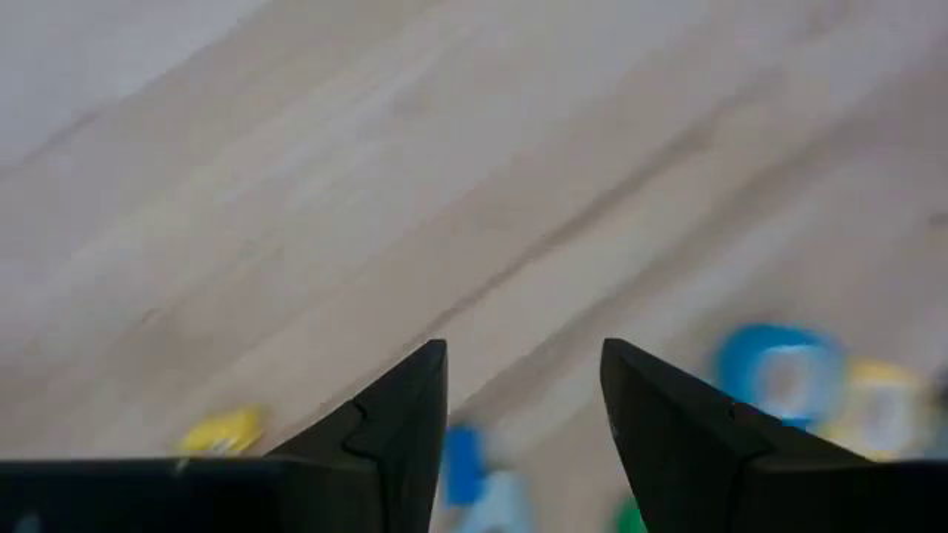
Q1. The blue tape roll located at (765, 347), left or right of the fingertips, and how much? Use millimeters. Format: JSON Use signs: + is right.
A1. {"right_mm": 151}

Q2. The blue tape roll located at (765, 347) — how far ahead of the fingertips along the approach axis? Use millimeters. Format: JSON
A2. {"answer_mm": 142}

